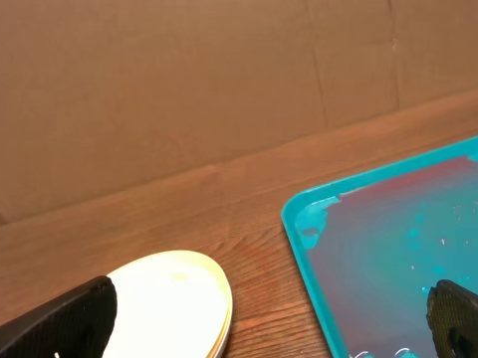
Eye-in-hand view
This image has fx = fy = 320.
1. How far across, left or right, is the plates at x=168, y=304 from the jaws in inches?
Left: 4.2 inches.
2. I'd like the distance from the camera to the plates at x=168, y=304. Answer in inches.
12.9 inches.
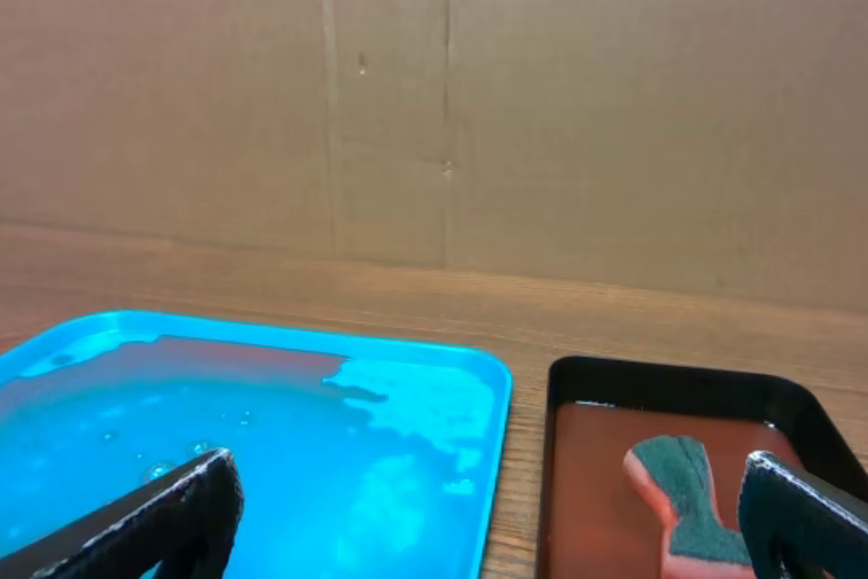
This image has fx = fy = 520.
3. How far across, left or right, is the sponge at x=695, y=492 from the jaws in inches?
Right: 4.7 inches.
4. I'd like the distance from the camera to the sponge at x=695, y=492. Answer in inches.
11.8 inches.
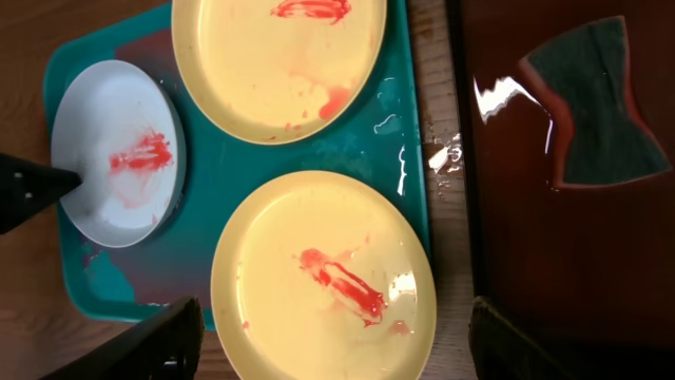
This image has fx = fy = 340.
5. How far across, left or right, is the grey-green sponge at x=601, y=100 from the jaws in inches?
Right: 6.4 inches.
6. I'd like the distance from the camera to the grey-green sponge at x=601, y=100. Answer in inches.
8.1 inches.
